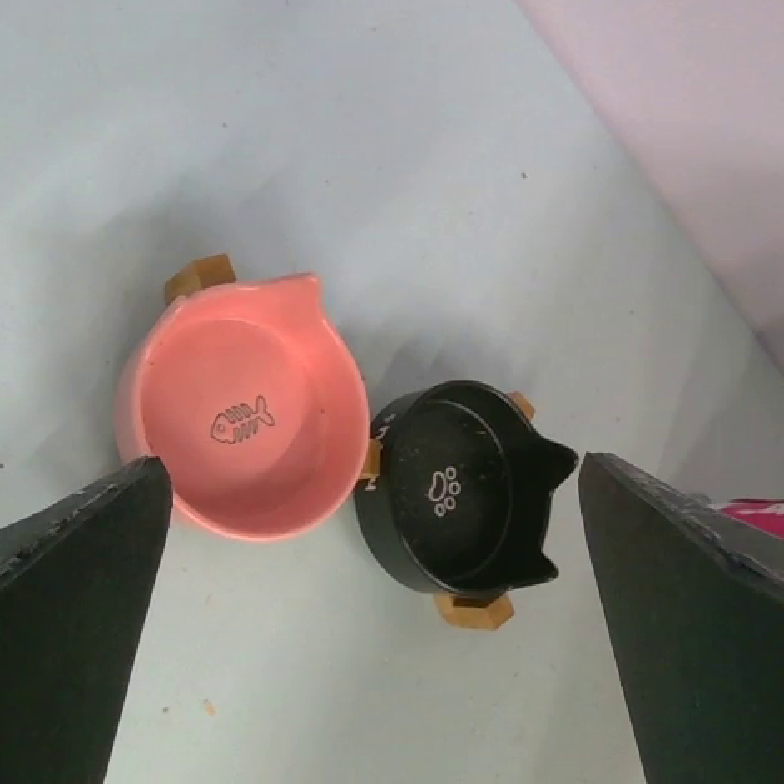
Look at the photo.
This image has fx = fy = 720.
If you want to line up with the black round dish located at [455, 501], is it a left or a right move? To line up with the black round dish located at [455, 501], the gripper must shift right.
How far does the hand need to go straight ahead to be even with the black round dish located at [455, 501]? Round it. The remaining forward travel before the fingers are even with the black round dish located at [455, 501] is 15 cm.
